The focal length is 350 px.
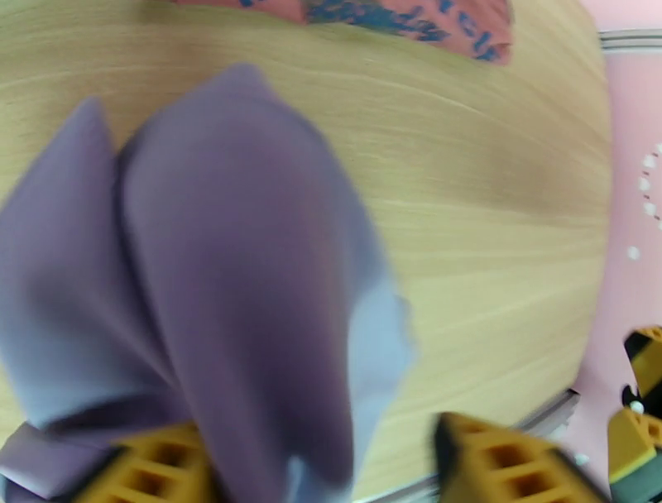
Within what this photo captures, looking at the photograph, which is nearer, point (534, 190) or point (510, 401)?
point (534, 190)

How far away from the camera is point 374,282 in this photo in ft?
0.77

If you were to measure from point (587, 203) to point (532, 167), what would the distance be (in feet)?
0.56

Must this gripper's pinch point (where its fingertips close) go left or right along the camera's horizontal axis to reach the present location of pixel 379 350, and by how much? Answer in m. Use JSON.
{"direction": "right", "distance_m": 0.030}

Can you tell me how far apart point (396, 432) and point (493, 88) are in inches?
12.88

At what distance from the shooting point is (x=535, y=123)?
29.8 centimetres

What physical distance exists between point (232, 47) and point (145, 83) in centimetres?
5.5

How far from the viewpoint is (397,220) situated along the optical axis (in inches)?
9.47

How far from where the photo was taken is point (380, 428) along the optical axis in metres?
0.28

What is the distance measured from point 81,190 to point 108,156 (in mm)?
26

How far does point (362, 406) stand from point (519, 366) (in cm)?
23.5

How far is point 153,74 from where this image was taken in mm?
152

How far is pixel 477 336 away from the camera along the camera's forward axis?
12.17 inches

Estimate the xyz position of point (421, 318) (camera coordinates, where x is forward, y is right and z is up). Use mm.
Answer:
(270, 69, -47)

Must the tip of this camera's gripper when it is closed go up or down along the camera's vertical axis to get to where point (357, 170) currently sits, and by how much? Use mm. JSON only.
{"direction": "up", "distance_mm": 105}

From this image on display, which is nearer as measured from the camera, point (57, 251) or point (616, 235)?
point (57, 251)

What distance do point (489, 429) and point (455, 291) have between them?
0.22m

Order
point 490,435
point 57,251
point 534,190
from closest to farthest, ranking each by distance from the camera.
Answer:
1. point 490,435
2. point 57,251
3. point 534,190

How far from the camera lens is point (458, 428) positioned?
7.7 cm

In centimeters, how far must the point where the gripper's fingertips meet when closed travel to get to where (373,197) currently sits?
16.6

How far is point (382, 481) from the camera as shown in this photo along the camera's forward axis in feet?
0.98

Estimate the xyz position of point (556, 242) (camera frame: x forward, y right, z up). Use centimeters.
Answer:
(35.1, 26.5, 2.0)

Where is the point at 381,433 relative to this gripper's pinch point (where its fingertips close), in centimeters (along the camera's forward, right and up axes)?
(18.9, 3.9, -10.6)

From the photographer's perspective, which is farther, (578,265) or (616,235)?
(616,235)

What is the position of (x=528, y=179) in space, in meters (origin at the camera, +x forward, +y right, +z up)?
(0.304, 0.196, 0.081)

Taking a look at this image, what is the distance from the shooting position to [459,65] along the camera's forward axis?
24.0cm

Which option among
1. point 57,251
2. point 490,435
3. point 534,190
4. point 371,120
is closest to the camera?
point 490,435
